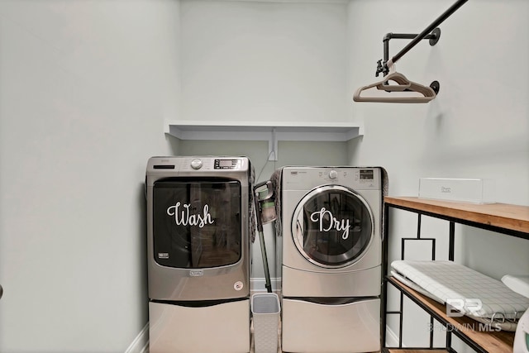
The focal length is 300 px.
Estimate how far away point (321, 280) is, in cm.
185.7
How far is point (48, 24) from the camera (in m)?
1.208
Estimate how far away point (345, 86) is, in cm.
275.7
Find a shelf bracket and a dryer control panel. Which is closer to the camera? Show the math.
Shelf bracket: at (273, 145), depth ≈ 267.8 cm
Dryer control panel: at (332, 177), depth ≈ 184.4 cm
Compare the depths: 184.4 < 267.8
Closer: dryer control panel
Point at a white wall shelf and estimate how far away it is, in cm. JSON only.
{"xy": [264, 132], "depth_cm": 267.0}
